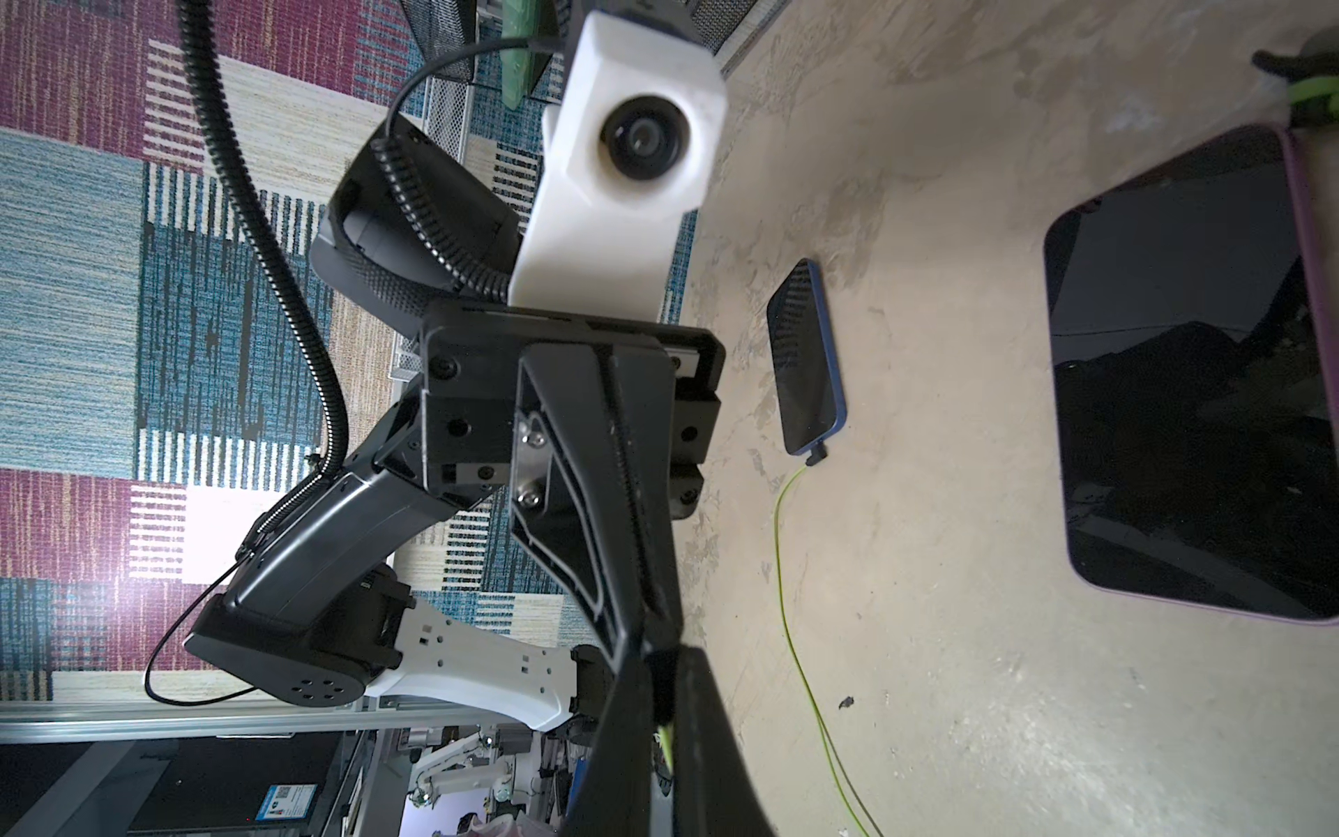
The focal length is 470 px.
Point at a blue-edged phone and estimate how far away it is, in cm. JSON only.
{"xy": [811, 399], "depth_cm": 37.8}
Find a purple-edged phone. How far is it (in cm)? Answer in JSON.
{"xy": [1192, 323], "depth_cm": 16.5}
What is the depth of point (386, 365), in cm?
71.3
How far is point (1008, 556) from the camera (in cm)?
22.2
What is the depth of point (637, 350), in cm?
14.9
